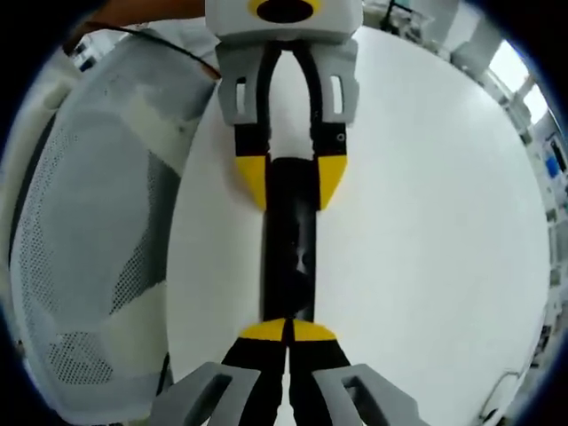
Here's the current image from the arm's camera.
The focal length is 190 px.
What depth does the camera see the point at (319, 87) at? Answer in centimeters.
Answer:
Estimated at 9.5 cm.
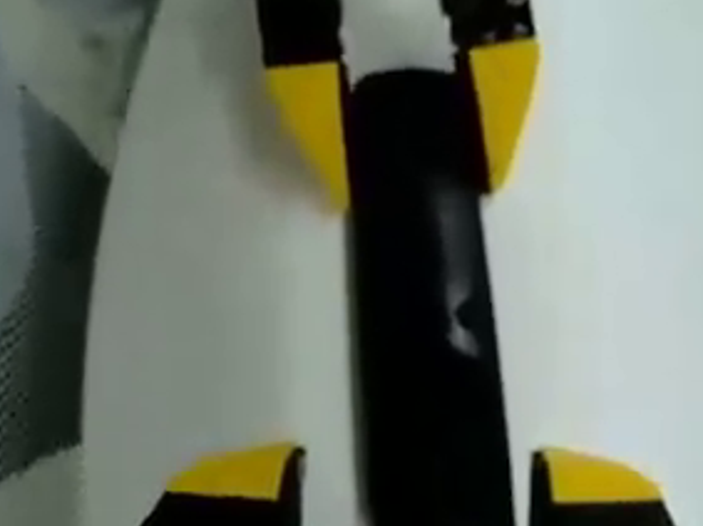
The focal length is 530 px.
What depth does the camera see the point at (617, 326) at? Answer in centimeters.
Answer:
Estimated at 14.4 cm.
